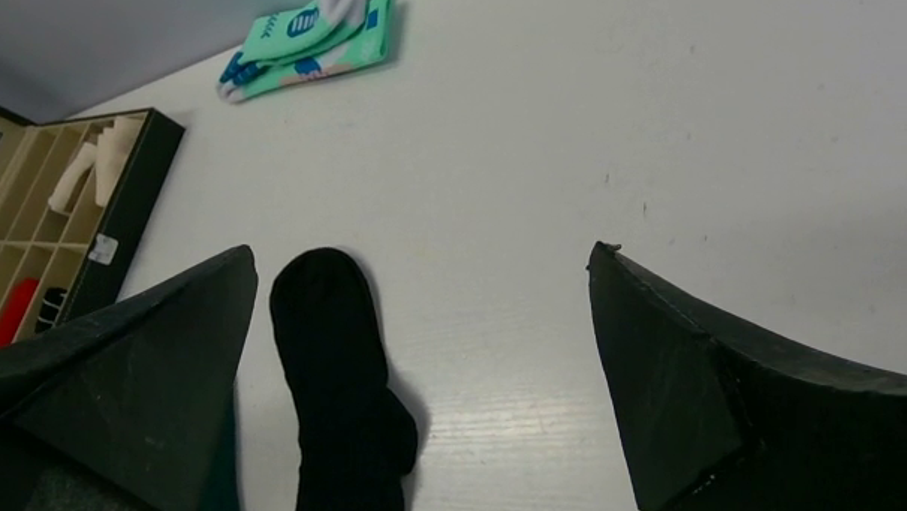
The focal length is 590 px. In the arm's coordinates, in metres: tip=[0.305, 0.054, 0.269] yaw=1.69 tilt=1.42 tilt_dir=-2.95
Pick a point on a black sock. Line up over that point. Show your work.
Black sock: at (356, 430)
Going straight down, the gripper lands at: (638, 414)
Offset right in the image ≈ -0.192 m
Offset up in the image ≈ 0.001 m
Image right, in the arm's axes = (cos(yaw), sin(yaw)) = (cos(1.69), sin(1.69)) = (-0.119, 0.993)
Image up, in the arm's axes = (-sin(yaw), cos(yaw)) = (-0.993, -0.119)
Move = offset right × image right + offset up × image up = -0.192 × (-0.119, 0.993) + 0.001 × (-0.993, -0.119) = (0.022, -0.191) m
Target = tip + move = (0.305, 0.054) + (0.022, -0.191) = (0.327, -0.137) m
Length of the move = √(0.022² + (-0.191)²) = 0.192 m
Already lined up (within 0.02 m)? 0.192 ≥ 0.02, so no
